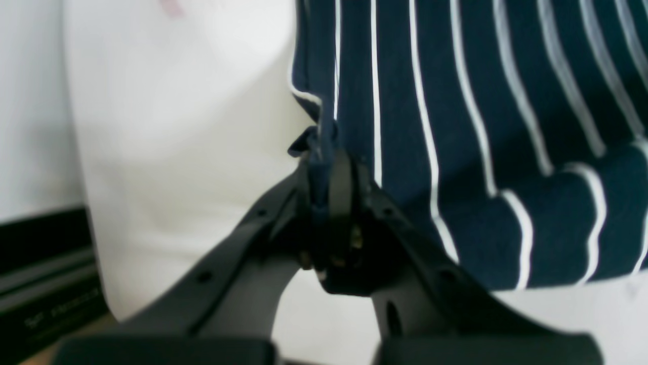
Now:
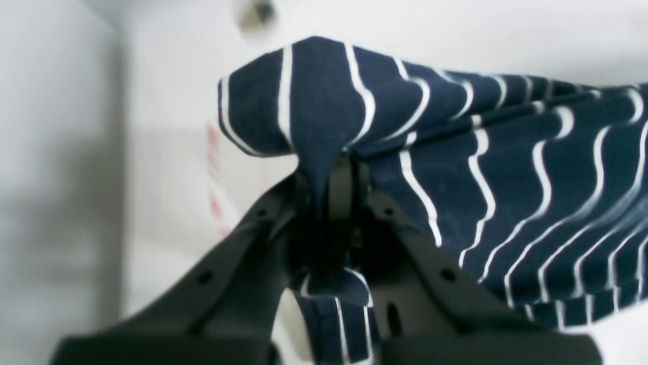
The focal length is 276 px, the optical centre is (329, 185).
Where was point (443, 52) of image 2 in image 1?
out of view
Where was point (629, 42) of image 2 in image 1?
out of view
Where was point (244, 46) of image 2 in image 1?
out of view
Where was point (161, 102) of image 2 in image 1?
out of view
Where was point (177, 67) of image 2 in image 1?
out of view
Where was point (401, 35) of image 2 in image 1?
out of view
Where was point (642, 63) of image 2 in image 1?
out of view
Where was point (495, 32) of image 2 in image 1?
out of view
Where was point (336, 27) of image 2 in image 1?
out of view
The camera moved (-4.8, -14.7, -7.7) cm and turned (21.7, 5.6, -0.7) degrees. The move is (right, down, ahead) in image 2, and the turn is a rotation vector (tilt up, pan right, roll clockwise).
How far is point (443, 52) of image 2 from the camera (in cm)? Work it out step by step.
Same point in image 1: out of view, so can't triangulate
Depth by eye: about 36.4 cm
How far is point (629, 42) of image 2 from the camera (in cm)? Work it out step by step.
Same point in image 1: out of view, so can't triangulate
Depth by eye: about 30.2 cm
